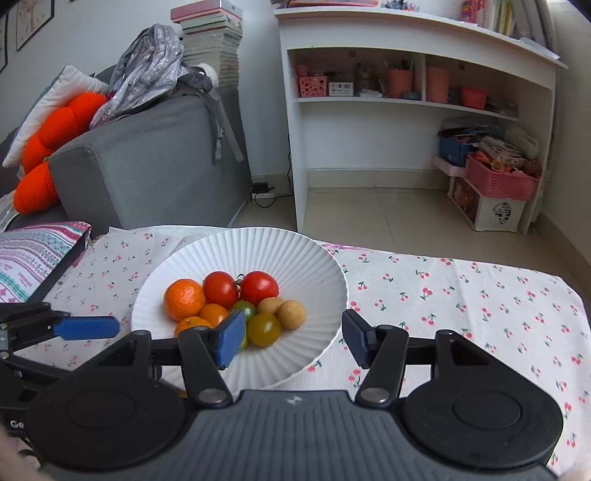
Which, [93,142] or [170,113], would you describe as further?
[170,113]

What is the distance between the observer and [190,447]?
0.038m

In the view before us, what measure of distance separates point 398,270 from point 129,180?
1.606 ft

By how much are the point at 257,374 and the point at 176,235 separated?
305mm

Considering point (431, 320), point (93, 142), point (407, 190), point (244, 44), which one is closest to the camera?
point (431, 320)

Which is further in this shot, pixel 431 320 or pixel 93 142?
pixel 93 142

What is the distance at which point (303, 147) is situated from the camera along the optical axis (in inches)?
42.35

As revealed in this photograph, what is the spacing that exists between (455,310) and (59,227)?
0.663m

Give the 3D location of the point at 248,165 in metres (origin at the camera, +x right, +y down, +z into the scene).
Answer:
(-0.193, -0.368, 1.132)

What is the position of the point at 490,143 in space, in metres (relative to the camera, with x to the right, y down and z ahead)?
(0.738, -0.405, 0.773)

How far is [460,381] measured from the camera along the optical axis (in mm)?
54

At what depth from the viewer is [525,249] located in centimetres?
77.9

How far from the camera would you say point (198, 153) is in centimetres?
70.0

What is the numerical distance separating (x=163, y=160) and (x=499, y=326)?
67.5 cm

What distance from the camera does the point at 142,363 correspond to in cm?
6.3

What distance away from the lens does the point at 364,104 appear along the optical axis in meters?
1.043

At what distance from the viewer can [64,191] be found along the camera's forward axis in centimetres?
41.1

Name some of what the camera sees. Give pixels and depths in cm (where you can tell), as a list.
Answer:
- grey sofa (148, 159): 49.6 cm
- plate (259, 244): 32.2 cm
- pink basket (499, 183): 75.9 cm
- striped box (33, 259)
